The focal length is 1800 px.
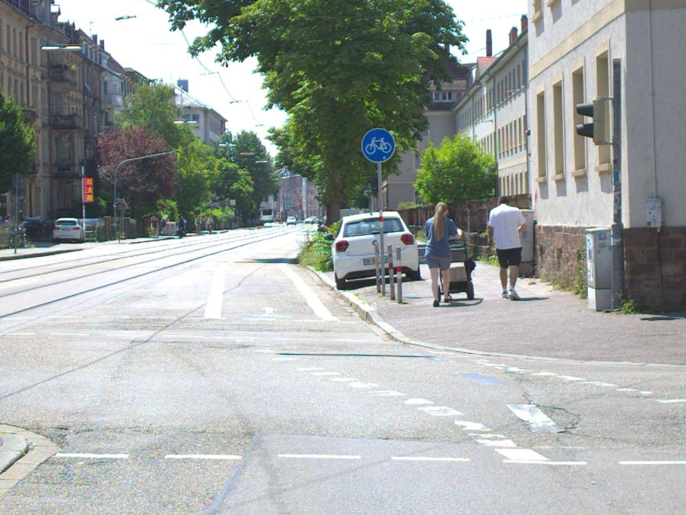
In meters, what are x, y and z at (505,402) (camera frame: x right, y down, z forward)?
(1.29, 1.14, 14.27)

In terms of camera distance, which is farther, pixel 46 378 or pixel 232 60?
pixel 232 60

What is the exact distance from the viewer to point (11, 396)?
14.8m

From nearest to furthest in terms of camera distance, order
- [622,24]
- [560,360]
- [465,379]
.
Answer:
[465,379] < [560,360] < [622,24]

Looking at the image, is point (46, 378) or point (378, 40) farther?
point (378, 40)

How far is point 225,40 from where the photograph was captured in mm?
64336

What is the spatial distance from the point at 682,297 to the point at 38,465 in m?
13.7

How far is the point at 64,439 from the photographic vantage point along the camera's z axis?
11954 millimetres

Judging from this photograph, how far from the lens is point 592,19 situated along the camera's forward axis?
27.7m

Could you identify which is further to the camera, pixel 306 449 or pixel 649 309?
pixel 649 309

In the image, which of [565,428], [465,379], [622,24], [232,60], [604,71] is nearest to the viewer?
[565,428]

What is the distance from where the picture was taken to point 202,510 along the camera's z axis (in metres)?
9.31

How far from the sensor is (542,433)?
1276 centimetres

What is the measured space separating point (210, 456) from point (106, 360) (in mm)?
7539

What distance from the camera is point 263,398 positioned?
48.1 feet

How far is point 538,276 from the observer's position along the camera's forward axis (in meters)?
34.4

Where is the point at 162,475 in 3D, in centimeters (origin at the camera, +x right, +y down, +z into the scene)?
(-106, 127, 1059)

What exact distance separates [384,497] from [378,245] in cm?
2573

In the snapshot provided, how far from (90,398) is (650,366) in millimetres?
6583

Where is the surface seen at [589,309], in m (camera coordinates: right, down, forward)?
(3.41, 0.71, 24.90)

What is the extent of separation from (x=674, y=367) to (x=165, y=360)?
206 inches

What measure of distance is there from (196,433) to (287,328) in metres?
11.9

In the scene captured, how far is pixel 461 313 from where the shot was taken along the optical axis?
26737mm
